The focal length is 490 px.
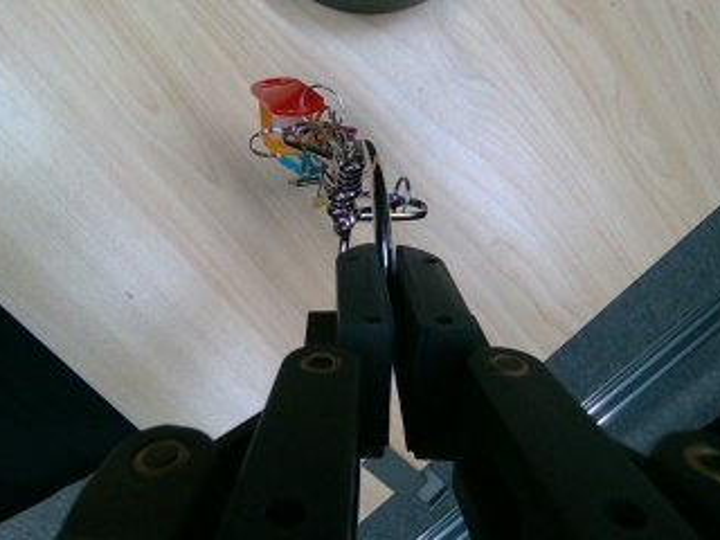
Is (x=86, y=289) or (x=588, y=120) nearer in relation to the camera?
(x=86, y=289)

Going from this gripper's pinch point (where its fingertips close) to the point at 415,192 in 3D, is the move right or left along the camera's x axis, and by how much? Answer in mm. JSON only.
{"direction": "right", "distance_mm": 27}

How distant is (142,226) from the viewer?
10.45 inches

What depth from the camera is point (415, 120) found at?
0.286 m

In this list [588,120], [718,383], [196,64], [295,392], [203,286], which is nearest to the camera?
[295,392]

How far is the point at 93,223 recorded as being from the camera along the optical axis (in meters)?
0.260

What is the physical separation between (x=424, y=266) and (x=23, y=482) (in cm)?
40.3

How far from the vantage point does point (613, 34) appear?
0.302m

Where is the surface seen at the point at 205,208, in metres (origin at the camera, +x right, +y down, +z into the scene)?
(-0.087, -0.035, 0.271)

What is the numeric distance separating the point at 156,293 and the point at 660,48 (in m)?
0.342

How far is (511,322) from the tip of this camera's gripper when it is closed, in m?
0.234

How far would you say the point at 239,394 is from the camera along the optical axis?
0.294 metres

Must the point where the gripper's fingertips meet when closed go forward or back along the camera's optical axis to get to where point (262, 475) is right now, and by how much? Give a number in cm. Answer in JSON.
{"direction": "back", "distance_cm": 6.0}

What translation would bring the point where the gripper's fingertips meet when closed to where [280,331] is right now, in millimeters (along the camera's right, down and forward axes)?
(-54, 29, 180)

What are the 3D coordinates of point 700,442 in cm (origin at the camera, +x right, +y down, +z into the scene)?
(4.1, 2.1, 6.0)

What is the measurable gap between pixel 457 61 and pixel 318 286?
0.155 metres

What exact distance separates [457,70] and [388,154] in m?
0.063

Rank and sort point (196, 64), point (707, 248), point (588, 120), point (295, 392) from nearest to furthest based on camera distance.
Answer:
point (295, 392) → point (196, 64) → point (588, 120) → point (707, 248)

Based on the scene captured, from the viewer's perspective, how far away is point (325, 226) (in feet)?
0.939

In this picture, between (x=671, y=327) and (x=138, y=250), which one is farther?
(x=671, y=327)

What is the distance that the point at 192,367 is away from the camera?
0.285m

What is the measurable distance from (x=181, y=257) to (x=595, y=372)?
1.078 m

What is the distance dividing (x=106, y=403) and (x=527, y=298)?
30.6 cm

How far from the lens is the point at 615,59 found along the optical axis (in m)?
0.306

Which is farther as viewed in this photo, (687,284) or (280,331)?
(687,284)

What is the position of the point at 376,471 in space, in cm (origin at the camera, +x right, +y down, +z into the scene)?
(1.1, 13.5, 32.8)

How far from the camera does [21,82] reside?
0.241 m
